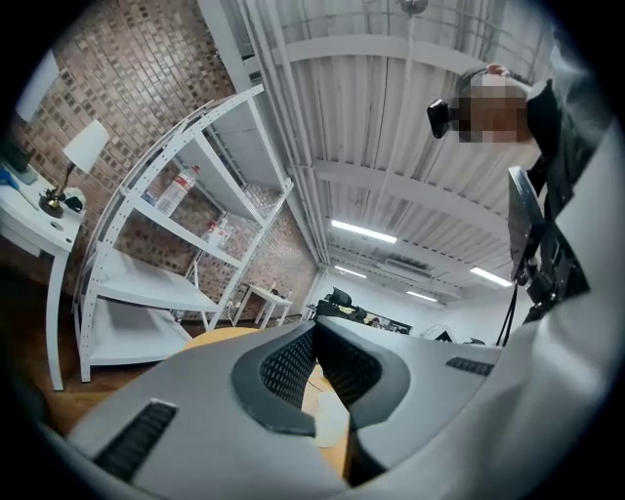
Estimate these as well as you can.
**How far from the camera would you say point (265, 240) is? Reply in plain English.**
From the viewpoint of this photo, point (265, 240) is 2262 mm away.

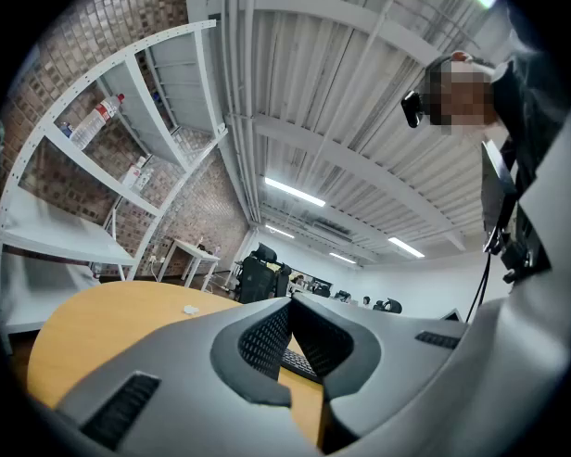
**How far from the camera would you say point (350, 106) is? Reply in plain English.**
From the viewpoint of this photo, point (350, 106) is 1208 mm away.

